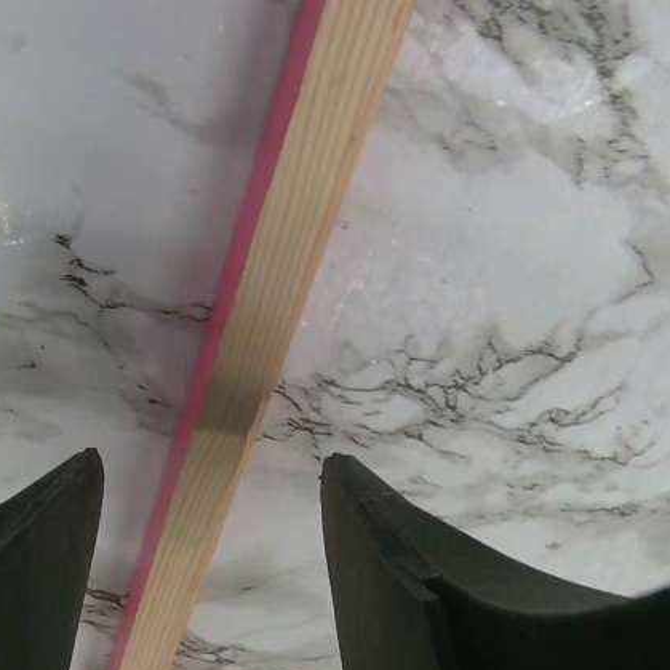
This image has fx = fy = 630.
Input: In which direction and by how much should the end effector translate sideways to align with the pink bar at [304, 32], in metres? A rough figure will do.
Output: right 0.02
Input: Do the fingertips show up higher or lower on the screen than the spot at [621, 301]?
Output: lower
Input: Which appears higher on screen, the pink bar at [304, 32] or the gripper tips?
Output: the pink bar at [304, 32]
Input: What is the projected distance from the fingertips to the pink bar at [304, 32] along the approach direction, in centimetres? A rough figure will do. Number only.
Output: 5
